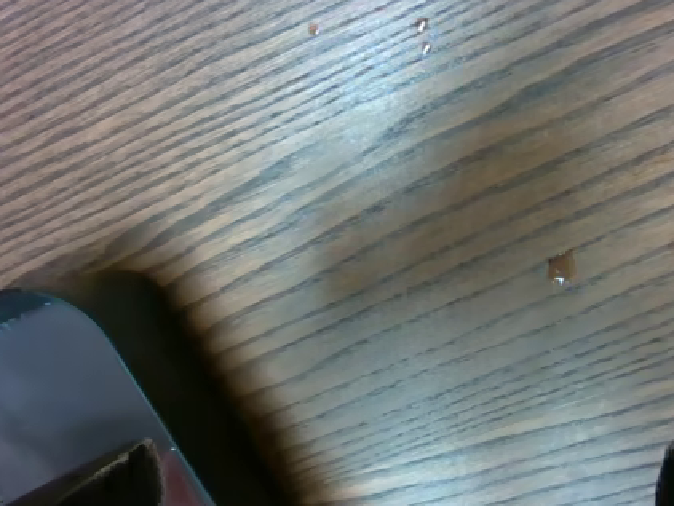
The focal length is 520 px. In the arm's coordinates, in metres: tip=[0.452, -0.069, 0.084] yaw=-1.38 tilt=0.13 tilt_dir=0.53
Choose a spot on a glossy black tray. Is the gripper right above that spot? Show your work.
Glossy black tray: at (11, 390)
Spot straight below the gripper: (420, 300)
Gap right in the picture ≈ -0.156 m
Gap up in the picture ≈ -0.040 m
Picture right, in the arm's axes = (cos(yaw), sin(yaw)) = (cos(-1.38), sin(-1.38)) = (0.190, -0.982)
Picture up, in the arm's axes = (-sin(yaw), cos(yaw)) = (0.982, 0.190)
Move = gap right × picture right + gap up × picture up = -0.156 × (0.190, -0.982) + (-0.040) × (0.982, 0.190) = (-0.069, 0.146) m
Goal = tip + move = (0.452, -0.069) + (-0.069, 0.146) = (0.383, 0.077) m
Distance to move = √((-0.069)² + 0.146²) = 0.161 m
Lined up (within 0.02 m)? 0.161 ≥ 0.02, so no
